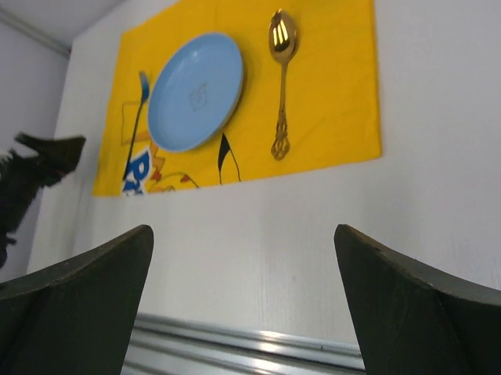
Please estimate how far the spoon at [282, 35] lies ahead of the gripper tips along its pointing axis. Around 0.330 metres
How far off is the blue plate at [197, 89] from the hand's fingertips? Around 0.406 metres
